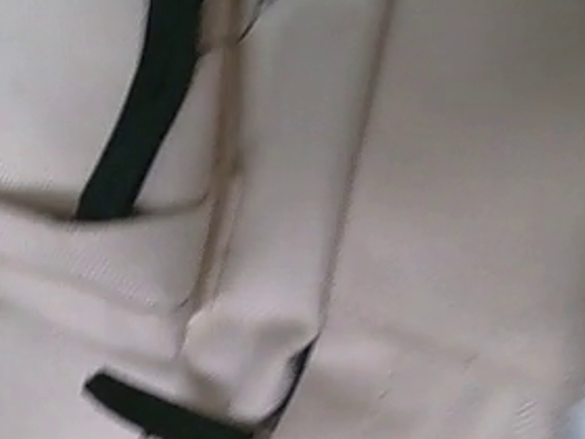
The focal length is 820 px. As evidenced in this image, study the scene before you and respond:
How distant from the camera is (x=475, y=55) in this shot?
147mm

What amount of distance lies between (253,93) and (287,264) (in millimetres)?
34

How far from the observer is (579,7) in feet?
0.46

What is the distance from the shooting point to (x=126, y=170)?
0.15 m

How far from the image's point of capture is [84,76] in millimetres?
158

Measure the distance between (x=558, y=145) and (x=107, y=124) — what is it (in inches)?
3.20

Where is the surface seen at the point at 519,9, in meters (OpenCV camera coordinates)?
(0.037, -0.034, 0.144)

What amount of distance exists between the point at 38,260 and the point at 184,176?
3.9 cm

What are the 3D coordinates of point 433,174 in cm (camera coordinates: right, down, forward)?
(2.5, -0.8, 15.3)

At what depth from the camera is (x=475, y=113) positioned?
0.15 metres

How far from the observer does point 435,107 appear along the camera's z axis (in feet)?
0.49

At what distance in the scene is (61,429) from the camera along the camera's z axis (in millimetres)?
207

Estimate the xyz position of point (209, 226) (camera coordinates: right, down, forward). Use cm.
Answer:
(-1.6, 0.2, 16.2)

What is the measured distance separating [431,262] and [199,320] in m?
0.05

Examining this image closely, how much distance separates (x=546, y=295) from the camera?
0.15m

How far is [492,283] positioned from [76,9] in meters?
0.09

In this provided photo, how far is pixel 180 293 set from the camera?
16.4 cm

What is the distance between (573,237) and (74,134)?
9.5cm
